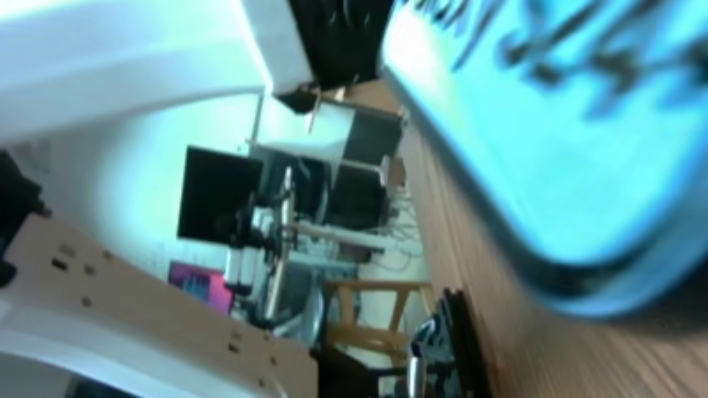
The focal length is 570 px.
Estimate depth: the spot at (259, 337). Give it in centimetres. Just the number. 38.3
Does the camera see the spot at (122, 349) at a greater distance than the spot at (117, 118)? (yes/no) yes
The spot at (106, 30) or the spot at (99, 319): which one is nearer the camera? spot at (106, 30)
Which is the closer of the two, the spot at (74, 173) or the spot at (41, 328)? spot at (41, 328)
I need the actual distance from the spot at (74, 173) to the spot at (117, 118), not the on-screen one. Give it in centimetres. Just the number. 365.4
